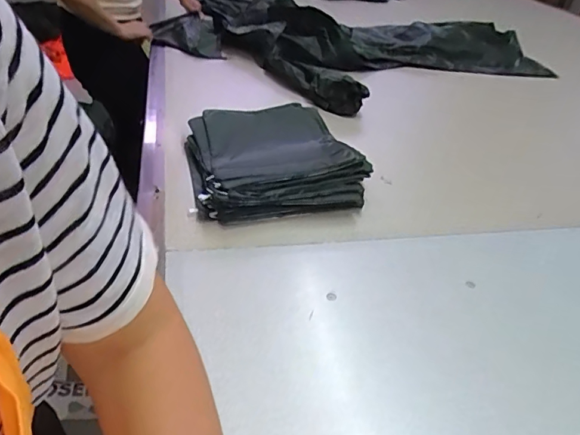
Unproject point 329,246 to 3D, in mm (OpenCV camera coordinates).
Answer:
(63, 47, 755)

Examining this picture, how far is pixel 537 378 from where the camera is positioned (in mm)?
578

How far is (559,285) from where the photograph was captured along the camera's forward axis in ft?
2.371

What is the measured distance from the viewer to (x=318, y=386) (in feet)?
1.812

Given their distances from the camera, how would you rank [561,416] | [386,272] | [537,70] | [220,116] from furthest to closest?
[537,70] → [220,116] → [386,272] → [561,416]

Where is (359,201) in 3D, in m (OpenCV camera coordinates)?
(0.123, -0.028, 0.827)

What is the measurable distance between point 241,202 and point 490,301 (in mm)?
401

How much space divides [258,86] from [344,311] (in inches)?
34.97

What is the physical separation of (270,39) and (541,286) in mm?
964

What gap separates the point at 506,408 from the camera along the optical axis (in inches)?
21.64

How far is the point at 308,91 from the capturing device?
1178 millimetres

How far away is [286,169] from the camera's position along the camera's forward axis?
849 mm

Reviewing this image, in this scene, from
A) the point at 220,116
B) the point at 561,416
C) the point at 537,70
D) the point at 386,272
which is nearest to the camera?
the point at 561,416

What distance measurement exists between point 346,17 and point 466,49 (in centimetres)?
101.6

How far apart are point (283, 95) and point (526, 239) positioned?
70.7cm

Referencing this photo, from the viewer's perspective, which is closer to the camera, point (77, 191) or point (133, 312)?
point (77, 191)

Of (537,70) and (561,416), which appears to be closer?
(561,416)

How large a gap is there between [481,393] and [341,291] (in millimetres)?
211

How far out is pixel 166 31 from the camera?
1.482m

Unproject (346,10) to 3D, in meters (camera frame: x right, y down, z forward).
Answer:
(0.276, -1.029, 2.291)

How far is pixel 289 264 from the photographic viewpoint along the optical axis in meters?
0.710

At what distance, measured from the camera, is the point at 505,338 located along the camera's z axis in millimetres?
618

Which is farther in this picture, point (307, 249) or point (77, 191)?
point (307, 249)
